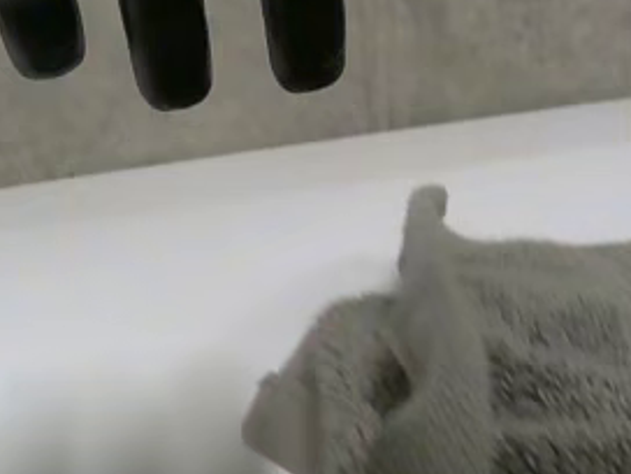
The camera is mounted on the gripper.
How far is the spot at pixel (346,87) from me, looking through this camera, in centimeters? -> 67.8
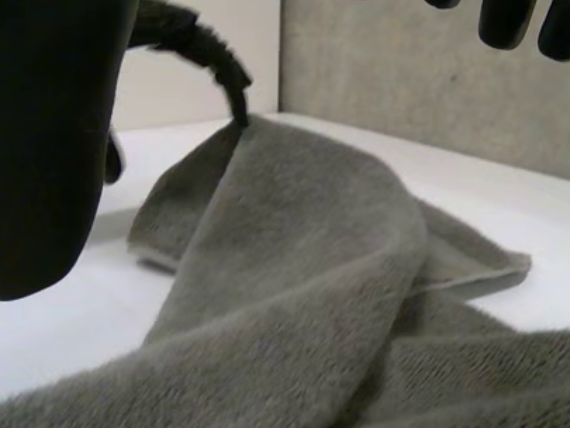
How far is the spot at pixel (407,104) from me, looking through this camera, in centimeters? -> 81.7
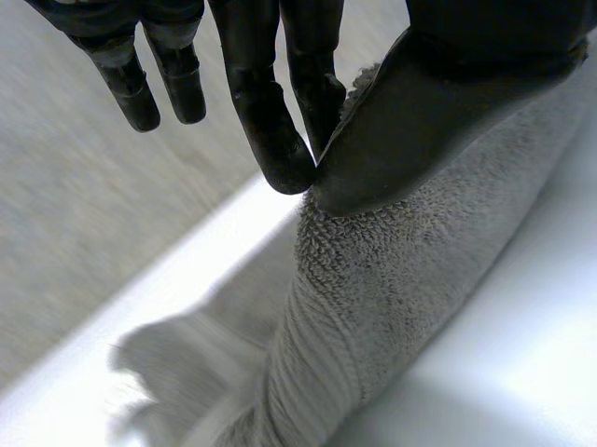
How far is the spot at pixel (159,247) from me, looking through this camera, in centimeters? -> 66.3
